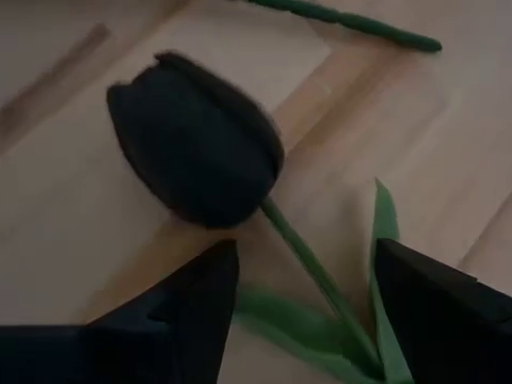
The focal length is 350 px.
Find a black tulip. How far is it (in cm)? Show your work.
Pixel: (194, 139)
Endpoints: (134, 78), (259, 203)
Size in the image = √((259 − 134)² + (203 − 78)²) = 177 px
Actual size ≈ 4.2 cm
Distance from the camera = focal length × actual size ÷ size in the image = 350 × 4.2 ÷ 177 = 8.3 cm
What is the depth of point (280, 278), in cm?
11.0
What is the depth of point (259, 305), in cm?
10.6
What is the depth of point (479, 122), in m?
0.139
